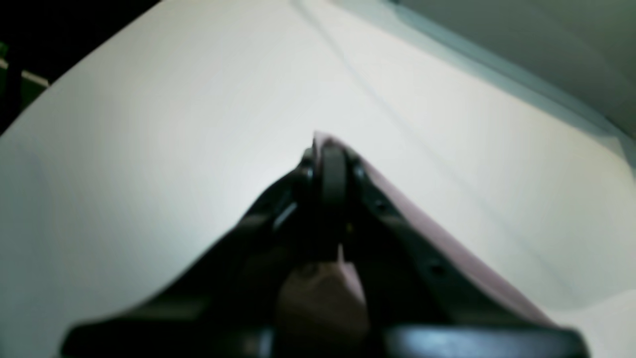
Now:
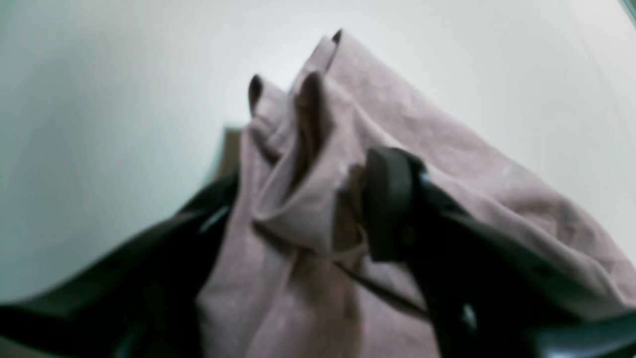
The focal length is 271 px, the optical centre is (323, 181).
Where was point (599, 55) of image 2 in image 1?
[476, 191]
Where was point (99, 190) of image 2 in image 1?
out of view
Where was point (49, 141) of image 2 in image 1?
out of view
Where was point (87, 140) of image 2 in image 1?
out of view
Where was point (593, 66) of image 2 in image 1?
[472, 203]
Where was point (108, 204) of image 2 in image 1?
out of view
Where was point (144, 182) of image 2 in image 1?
out of view
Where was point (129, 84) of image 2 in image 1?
out of view
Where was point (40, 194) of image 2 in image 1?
out of view
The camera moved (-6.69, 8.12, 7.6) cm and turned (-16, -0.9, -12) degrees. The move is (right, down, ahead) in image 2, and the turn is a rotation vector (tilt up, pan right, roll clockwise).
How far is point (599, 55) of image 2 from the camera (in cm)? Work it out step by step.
In image 1: (476, 191)
Lens distortion: too large to triangulate
Depth ≈ 25.4 cm
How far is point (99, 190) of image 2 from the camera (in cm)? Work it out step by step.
In image 1: out of view, so can't triangulate
Depth ≈ 9.5 cm
